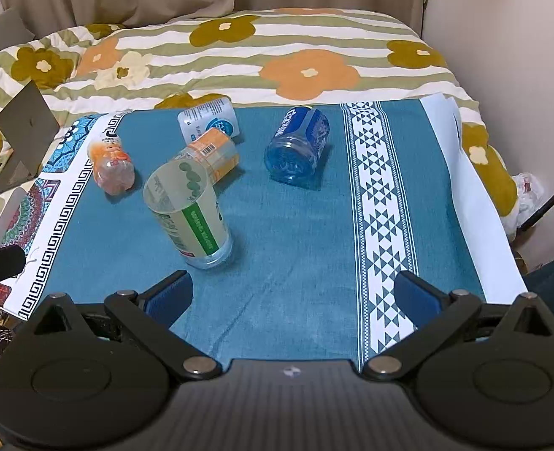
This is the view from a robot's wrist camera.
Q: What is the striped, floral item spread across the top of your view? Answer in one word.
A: Quilt
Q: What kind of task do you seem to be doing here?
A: Picking up tabletop items
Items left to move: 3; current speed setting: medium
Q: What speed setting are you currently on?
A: Medium
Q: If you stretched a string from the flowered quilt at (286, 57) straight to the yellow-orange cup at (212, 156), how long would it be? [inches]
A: 27.4 in.
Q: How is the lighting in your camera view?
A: Bright and even
